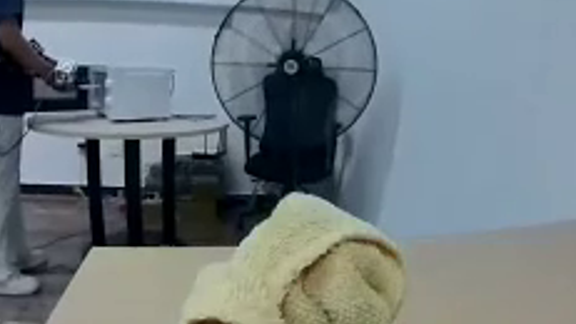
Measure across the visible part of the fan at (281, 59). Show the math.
Physical size: about 79.4 cm
Edges: (214, 66), (375, 51)
Size in the image = sqrt((375 - 214)^2 + (66 - 51)^2) = 162 px
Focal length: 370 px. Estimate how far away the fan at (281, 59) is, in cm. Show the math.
Depth = focal length * physical size / size in the image = 370 * 79.4 / 162 = 181.3 cm
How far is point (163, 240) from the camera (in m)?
1.971
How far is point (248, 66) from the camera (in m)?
1.877
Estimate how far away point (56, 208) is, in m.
2.213
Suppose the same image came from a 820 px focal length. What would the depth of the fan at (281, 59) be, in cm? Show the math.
Depth = focal length * physical size / size in the image = 820 * 79.4 / 162 = 401.9 cm
